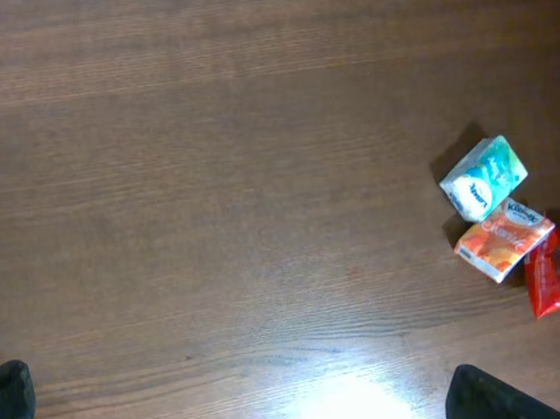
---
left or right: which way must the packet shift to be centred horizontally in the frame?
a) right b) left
b
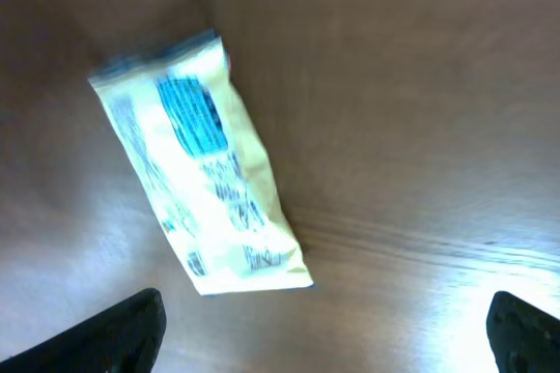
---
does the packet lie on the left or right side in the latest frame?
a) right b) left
b
